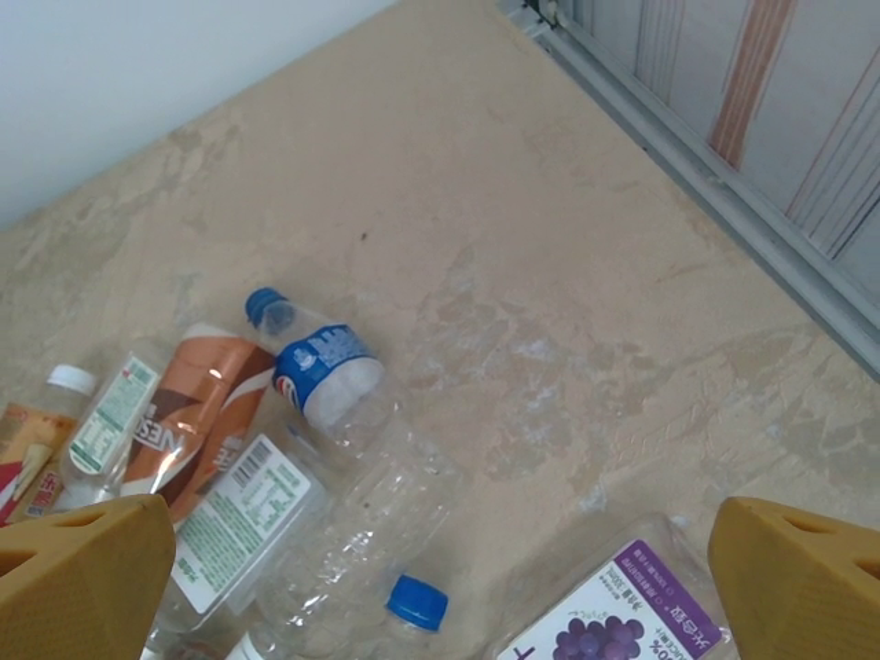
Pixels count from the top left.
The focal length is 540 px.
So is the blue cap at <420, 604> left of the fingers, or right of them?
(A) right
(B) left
B
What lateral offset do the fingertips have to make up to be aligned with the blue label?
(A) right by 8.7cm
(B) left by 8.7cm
B
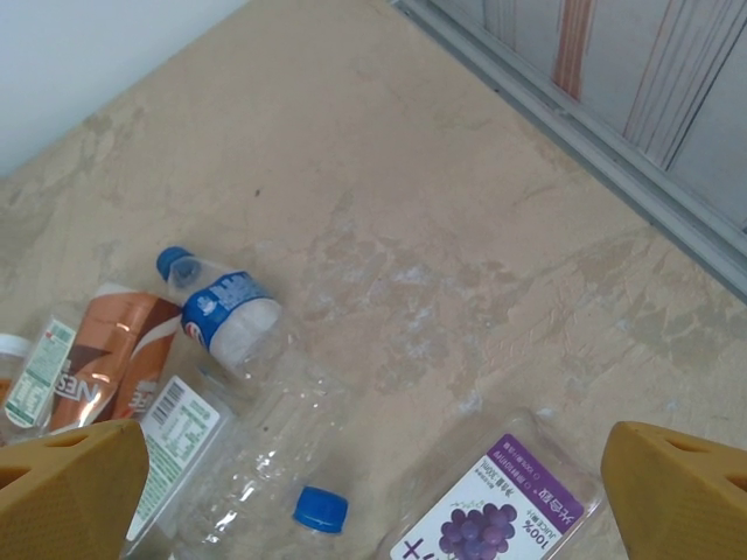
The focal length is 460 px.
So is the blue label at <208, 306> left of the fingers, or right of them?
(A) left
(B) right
A
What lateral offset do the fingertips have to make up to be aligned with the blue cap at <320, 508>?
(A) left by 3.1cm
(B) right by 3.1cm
A
